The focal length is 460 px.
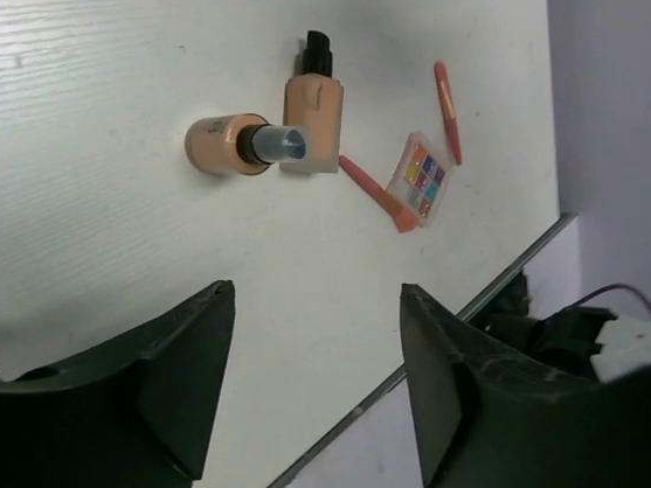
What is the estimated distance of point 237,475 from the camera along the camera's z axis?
14.36 inches

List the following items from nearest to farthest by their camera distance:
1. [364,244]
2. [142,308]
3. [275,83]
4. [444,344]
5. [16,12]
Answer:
[444,344] < [16,12] < [142,308] < [275,83] < [364,244]

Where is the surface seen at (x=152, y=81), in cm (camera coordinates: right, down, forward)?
(-10.5, -9.9, 27.7)

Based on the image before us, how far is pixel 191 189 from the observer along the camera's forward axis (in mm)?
304

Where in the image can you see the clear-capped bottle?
(244,147)

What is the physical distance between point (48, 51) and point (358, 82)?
0.23 m

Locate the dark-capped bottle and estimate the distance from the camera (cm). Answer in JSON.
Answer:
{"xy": [316, 107], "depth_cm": 32.6}

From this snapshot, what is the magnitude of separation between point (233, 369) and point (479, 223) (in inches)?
13.69

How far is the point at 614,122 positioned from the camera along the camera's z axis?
0.64 metres

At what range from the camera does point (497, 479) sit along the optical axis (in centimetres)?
6.4

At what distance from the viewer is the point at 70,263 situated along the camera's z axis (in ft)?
0.86

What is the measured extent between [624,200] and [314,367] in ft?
1.83

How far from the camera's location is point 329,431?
1.414 feet

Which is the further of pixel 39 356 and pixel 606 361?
pixel 606 361

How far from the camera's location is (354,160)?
39.8 cm

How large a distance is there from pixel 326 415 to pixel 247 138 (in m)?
0.28

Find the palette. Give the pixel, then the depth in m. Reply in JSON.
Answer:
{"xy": [420, 178], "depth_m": 0.452}

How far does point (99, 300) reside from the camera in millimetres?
276

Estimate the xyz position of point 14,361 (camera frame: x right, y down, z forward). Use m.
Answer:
(-0.171, 0.064, 0.252)

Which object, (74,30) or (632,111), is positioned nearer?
(74,30)
